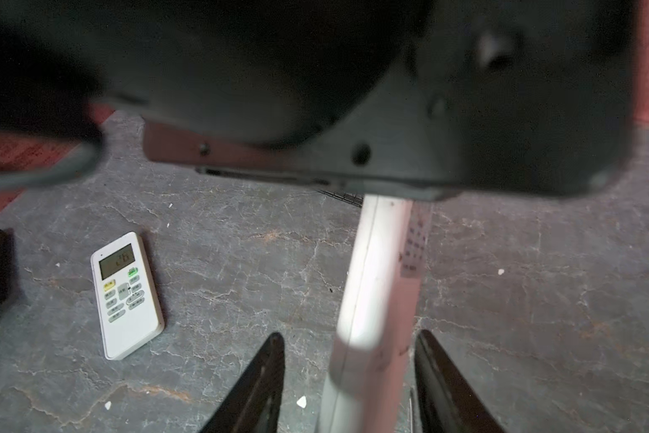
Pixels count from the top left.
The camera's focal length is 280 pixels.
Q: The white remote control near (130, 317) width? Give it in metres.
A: 0.066 m
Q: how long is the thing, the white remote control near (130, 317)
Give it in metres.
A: 0.132 m
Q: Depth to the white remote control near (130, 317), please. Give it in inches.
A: 11.9 in
